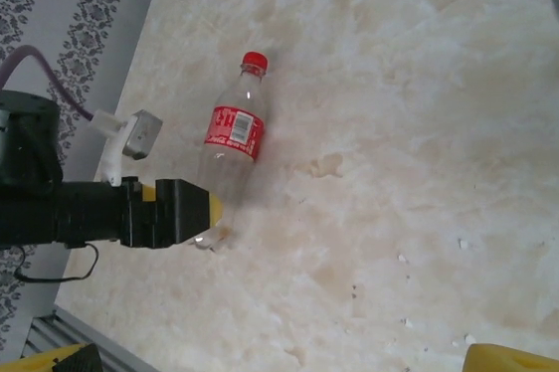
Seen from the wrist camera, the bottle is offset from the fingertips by 4.7 cm to the left.
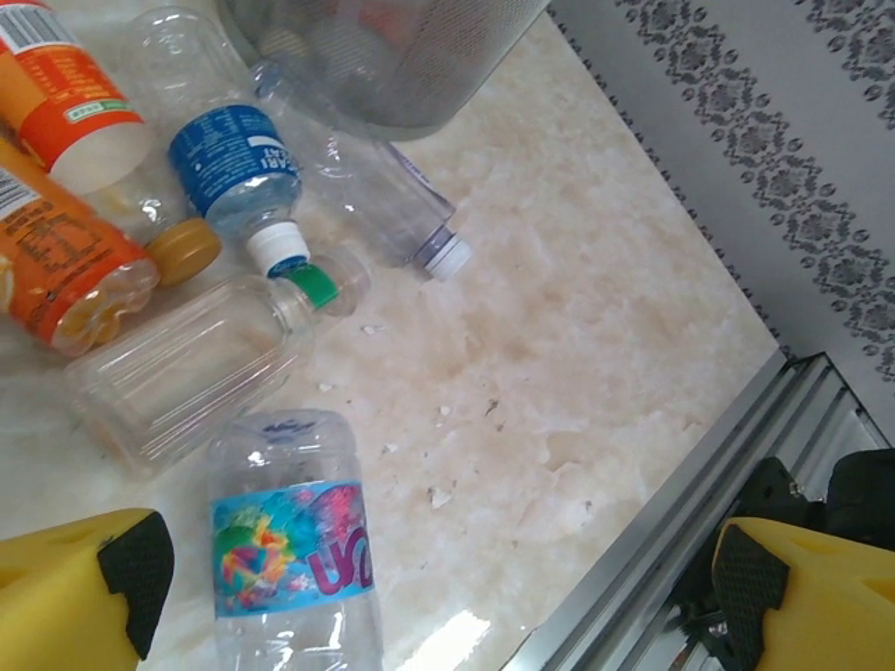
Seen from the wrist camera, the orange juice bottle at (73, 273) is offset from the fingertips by 15.6 cm to the left.
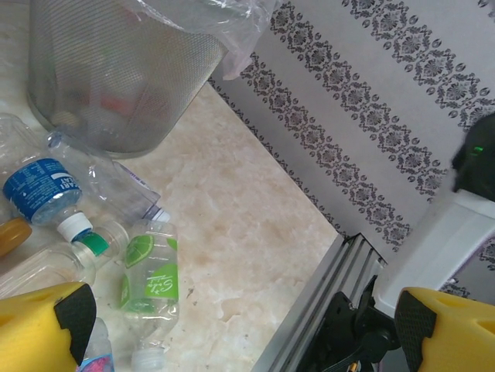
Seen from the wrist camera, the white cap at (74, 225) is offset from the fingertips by 18.5 cm to the left.
